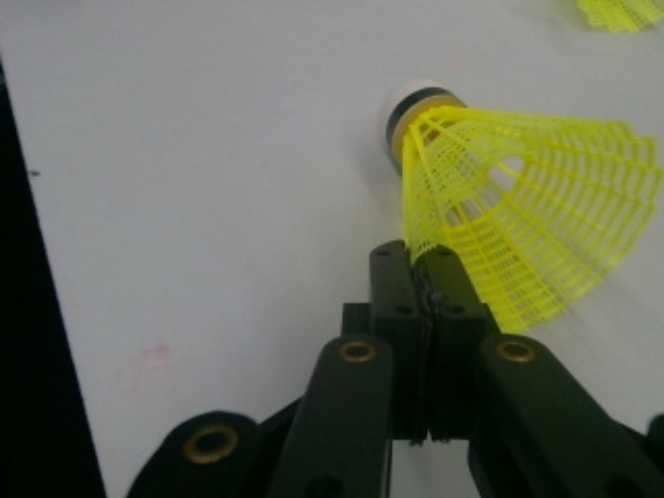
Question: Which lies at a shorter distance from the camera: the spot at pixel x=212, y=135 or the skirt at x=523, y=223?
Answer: skirt at x=523, y=223

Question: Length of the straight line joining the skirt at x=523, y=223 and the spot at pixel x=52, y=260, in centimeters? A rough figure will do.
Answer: 13

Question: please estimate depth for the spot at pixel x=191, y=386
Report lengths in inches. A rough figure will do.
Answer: 4

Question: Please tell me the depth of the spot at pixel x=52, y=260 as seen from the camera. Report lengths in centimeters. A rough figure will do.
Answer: 13

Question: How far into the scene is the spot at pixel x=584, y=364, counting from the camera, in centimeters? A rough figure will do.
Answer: 12

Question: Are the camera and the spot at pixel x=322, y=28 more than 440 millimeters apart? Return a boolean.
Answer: False

